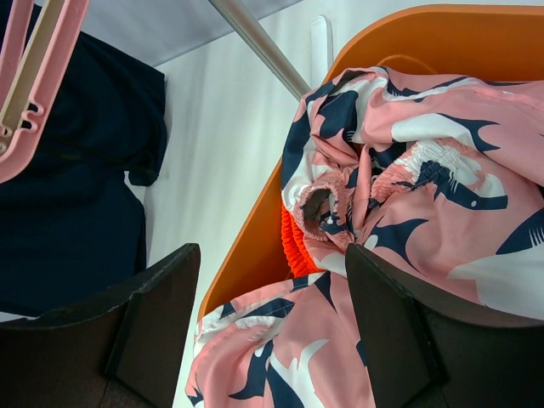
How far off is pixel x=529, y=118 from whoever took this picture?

around 19.9 centimeters

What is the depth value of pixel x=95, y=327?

around 6.5 centimeters

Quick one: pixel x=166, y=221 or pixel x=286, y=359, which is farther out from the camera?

pixel x=166, y=221

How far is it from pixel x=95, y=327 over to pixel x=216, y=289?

around 25.0 centimeters

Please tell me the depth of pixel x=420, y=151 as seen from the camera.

around 23.5 centimeters

